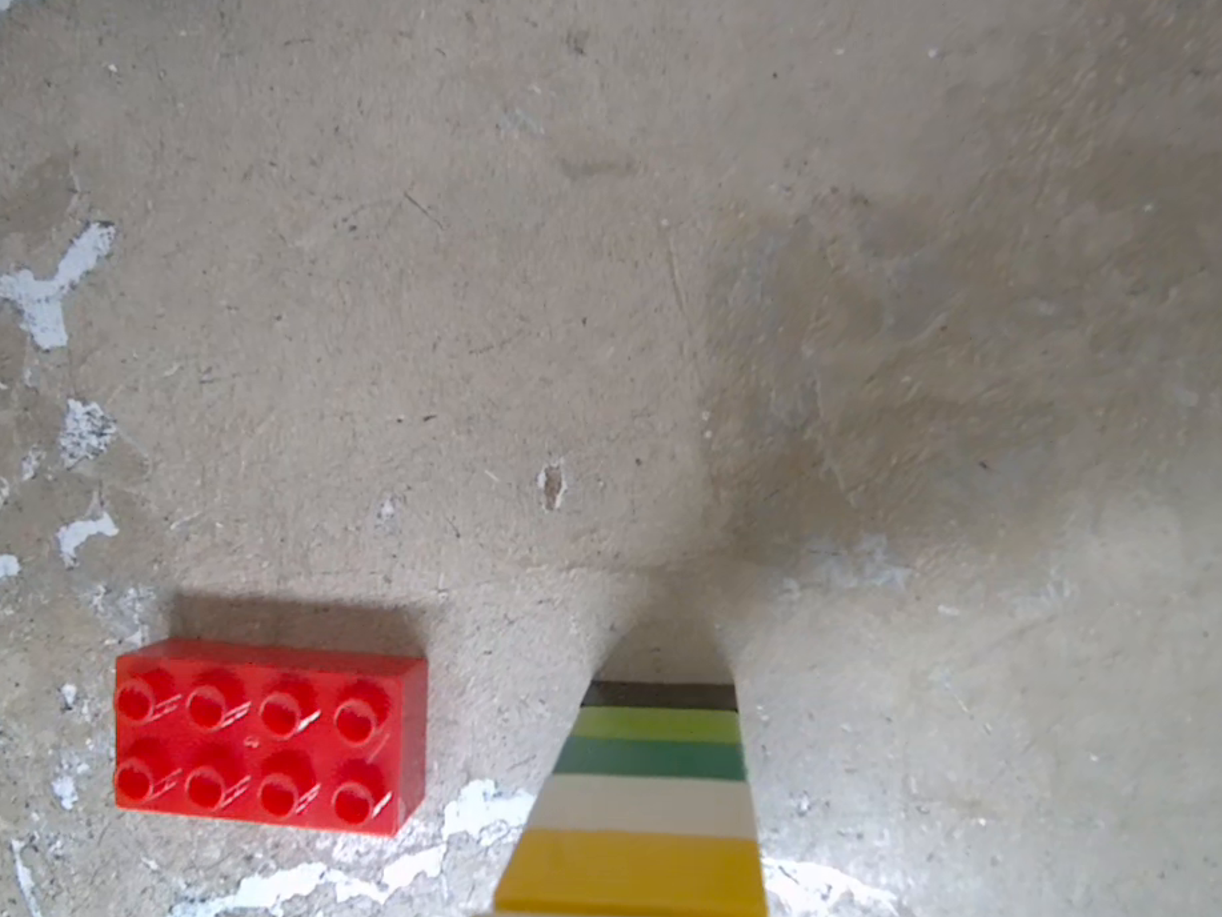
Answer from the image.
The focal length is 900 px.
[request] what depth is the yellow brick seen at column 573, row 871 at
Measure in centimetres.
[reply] Somewhere near 11.9 cm.
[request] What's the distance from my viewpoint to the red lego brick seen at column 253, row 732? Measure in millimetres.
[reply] Around 191 mm.
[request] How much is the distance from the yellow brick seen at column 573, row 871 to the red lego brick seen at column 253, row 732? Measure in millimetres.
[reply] Estimated: 99 mm.
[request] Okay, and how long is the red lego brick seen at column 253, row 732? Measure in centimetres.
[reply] I'd say 6.8 cm.
